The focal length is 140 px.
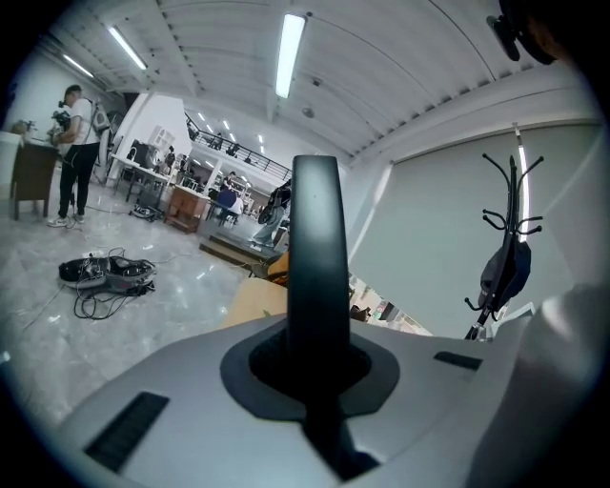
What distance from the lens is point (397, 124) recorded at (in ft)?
4.952

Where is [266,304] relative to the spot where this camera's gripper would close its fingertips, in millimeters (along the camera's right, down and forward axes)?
(-257, 373, 791)

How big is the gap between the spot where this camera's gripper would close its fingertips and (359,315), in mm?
1350

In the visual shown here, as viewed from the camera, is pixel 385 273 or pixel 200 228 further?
pixel 200 228

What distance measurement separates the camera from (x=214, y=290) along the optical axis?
139.9 centimetres

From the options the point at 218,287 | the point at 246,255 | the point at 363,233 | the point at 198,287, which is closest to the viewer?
the point at 198,287

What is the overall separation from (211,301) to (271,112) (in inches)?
123.47

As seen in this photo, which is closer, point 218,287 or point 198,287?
point 198,287

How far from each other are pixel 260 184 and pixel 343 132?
3386mm

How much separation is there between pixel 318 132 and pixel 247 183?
3138 millimetres

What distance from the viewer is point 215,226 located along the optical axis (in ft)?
9.488

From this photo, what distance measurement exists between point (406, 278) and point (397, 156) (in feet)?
5.866

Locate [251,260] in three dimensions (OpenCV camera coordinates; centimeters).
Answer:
(-93.5, 35.7, 247.0)

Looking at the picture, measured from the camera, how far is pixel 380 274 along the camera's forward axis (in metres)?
1.464

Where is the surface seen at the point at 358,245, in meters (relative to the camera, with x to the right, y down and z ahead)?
(0.796, 0.071, 2.024)

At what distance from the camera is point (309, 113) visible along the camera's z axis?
5.476 ft

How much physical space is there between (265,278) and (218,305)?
1.777 ft

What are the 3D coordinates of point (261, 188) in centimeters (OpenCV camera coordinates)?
(-148.3, -184.0, 481.6)

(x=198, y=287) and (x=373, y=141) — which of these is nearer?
(x=198, y=287)

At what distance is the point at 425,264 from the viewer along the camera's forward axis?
1.053 metres

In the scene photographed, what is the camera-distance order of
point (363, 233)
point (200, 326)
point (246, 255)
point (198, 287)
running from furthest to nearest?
point (246, 255), point (363, 233), point (198, 287), point (200, 326)

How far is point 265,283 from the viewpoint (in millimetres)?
1194

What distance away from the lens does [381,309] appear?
122.2 centimetres

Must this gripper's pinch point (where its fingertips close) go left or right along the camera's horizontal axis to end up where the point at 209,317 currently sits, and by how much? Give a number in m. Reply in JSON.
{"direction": "left", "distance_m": 0.814}

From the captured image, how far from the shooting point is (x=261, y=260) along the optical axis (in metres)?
2.605

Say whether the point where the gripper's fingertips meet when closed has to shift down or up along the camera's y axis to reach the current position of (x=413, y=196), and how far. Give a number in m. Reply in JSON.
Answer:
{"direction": "up", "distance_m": 0.570}

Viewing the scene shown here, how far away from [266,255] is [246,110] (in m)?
2.996
